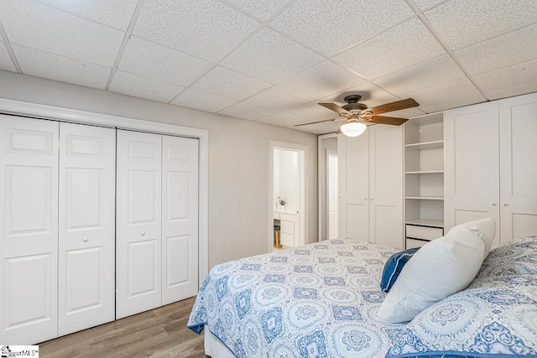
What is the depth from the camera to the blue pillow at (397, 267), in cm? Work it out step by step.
Edges: (416, 247), (384, 292)
True size across the view ≈ 34.4 cm
Apparent size = √((416 − 384)² + (292 − 247)²) = 55 px
Focal length ≈ 260 px
Depth = focal length × true size ÷ apparent size = 260 × 34.4 ÷ 55 = 162.6 cm
